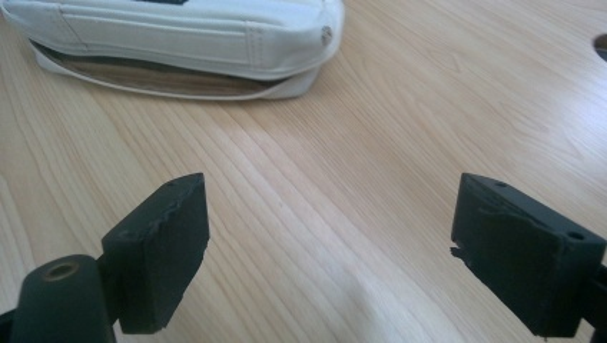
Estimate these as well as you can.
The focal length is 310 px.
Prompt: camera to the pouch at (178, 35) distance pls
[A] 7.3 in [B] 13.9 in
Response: A

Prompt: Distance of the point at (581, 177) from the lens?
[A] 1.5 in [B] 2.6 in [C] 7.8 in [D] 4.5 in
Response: C

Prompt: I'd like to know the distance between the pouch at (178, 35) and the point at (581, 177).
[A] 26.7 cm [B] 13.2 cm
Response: A

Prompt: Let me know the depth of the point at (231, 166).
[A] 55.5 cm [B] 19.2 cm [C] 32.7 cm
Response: B

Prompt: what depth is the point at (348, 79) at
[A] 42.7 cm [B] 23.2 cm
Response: B

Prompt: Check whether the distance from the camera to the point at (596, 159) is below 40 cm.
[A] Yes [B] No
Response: A

